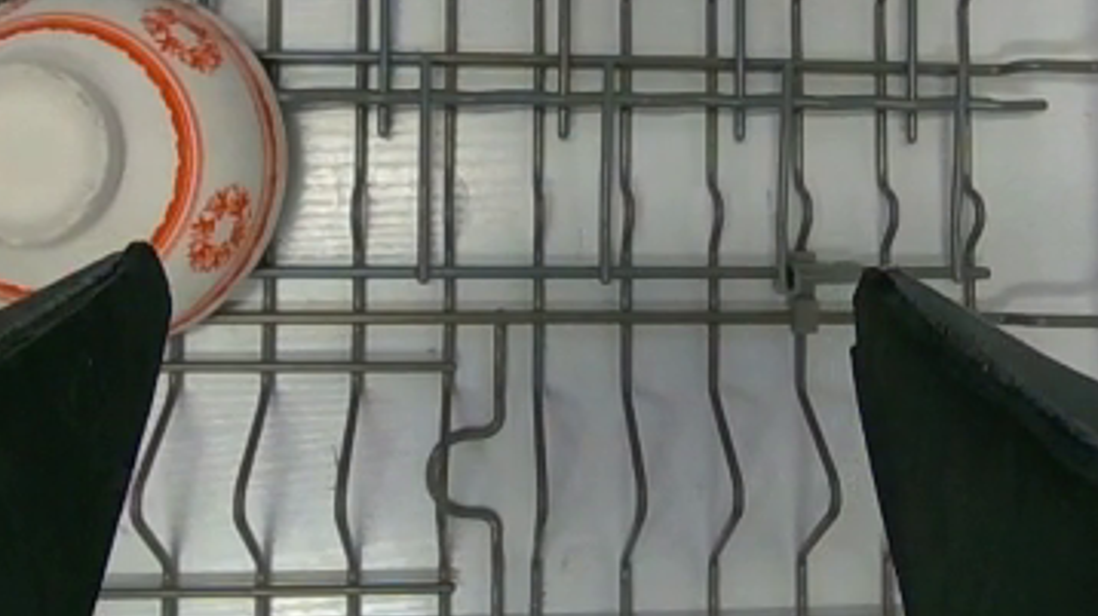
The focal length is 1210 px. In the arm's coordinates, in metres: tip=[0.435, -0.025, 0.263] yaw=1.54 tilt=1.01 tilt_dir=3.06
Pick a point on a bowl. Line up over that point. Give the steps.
Bowl: at (99, 121)
Where the gripper would land: (472, 294)
Offset right in the picture ≈ -0.100 m
Offset up in the picture ≈ 0.044 m
Picture right, in the arm's axes = (cos(yaw), sin(yaw)) = (cos(1.54), sin(1.54)) = (0.031, 1.000)
Picture up, in the arm's axes = (-sin(yaw), cos(yaw)) = (-1.000, 0.031)
Move = offset right × picture right + offset up × picture up = -0.100 × (0.031, 1.000) + 0.044 × (-1.000, 0.031) = (-0.047, -0.099) m
Goal = tip + move = (0.435, -0.025) + (-0.047, -0.099) = (0.388, -0.124) m
Distance to move = √((-0.047)² + (-0.099)²) = 0.110 m
Lined up before moving (within 0.02 m)? 0.110 ≥ 0.02, so no
